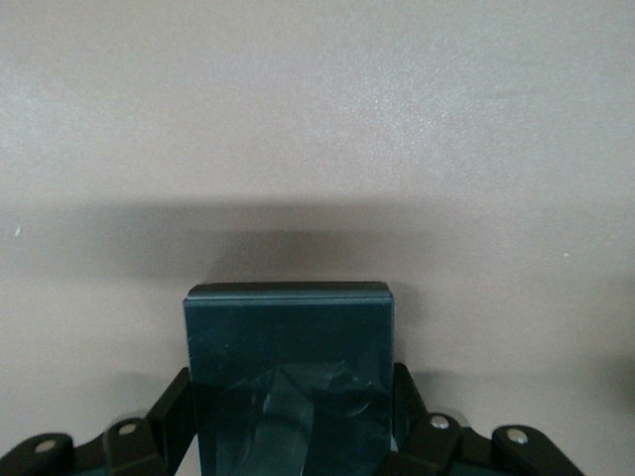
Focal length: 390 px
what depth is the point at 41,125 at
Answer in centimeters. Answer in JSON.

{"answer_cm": 13.6}

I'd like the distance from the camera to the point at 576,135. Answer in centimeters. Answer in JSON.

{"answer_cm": 12.8}

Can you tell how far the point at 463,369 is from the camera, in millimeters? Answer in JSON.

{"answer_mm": 143}

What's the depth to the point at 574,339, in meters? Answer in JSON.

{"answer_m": 0.139}

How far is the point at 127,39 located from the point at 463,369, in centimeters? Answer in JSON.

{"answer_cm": 16.8}

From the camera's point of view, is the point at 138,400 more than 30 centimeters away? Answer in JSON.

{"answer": false}

